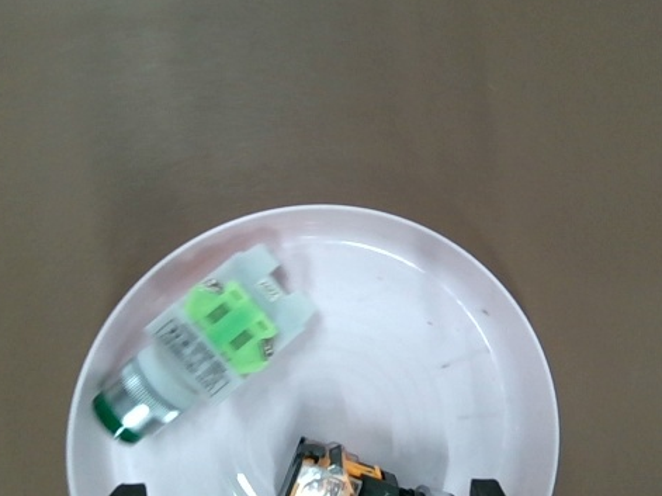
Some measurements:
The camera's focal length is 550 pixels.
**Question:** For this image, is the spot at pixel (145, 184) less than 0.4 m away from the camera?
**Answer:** yes

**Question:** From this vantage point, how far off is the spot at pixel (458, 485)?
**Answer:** 0.219 m

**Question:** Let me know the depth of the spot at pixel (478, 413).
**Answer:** 0.219 m

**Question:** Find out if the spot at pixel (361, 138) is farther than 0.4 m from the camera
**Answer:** no

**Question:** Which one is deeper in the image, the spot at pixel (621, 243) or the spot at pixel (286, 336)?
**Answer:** the spot at pixel (621, 243)

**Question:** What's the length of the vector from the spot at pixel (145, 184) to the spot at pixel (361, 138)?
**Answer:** 0.085 m

